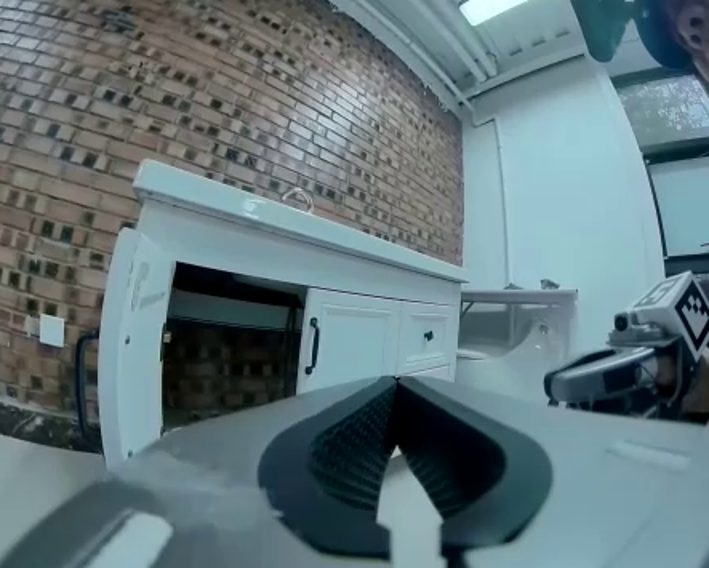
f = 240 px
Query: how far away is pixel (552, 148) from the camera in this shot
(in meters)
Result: Looks like 1.333 m.
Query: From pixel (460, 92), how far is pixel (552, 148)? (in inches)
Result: Around 43.4 in, point to point.
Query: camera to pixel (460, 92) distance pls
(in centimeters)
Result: 178.7 cm from the camera.
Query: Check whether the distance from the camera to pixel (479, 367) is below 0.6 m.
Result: no
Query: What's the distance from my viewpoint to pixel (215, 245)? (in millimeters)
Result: Somewhere near 409 mm.
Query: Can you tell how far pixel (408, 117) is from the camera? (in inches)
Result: About 53.4 in from the camera.
